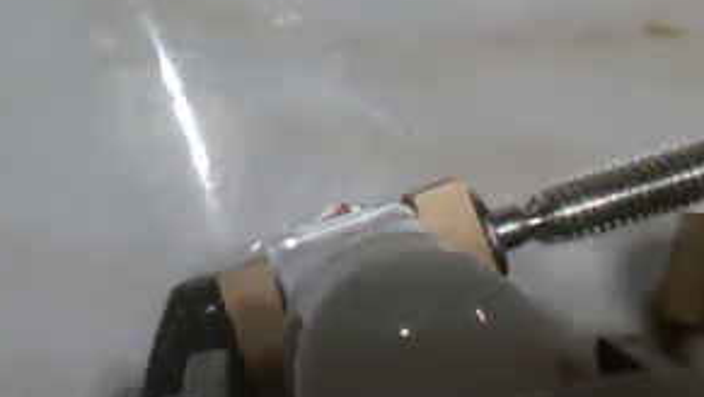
Need to know the nearer one: the spot at pixel [354, 177] or the spot at pixel [482, 369]. Use a full sentence. Of the two, the spot at pixel [354, 177] and the spot at pixel [482, 369], the one nearest the camera is the spot at pixel [482, 369].
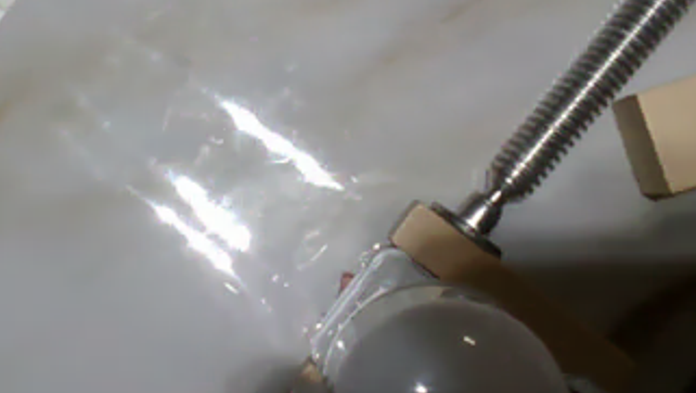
Need to know the nearer one: the spot at pixel [276, 146] or the globe near [445, 370]. Use a full sentence. Of the two, the spot at pixel [276, 146] and the globe near [445, 370], the one nearest the camera is the globe near [445, 370].
